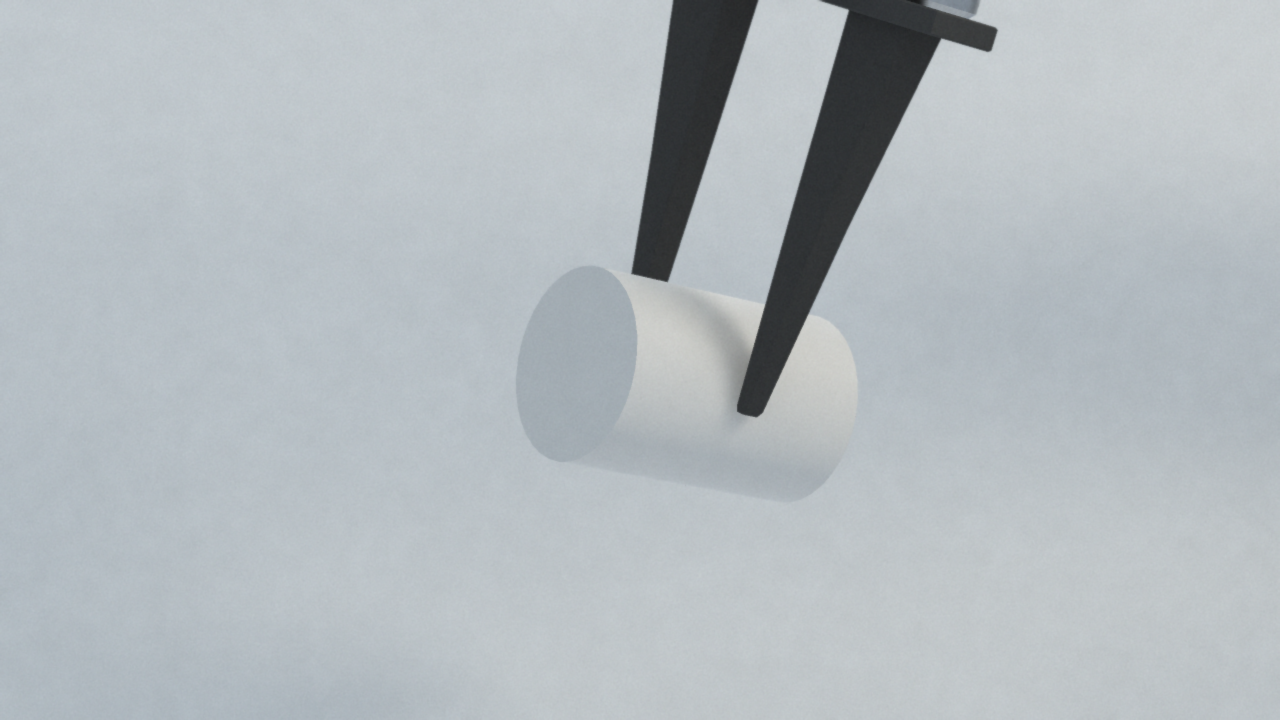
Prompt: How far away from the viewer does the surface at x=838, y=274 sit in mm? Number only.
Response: 1128

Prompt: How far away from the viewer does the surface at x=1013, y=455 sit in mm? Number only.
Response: 1054

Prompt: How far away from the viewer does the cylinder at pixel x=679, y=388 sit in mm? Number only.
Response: 873

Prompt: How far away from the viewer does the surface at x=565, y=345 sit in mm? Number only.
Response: 888

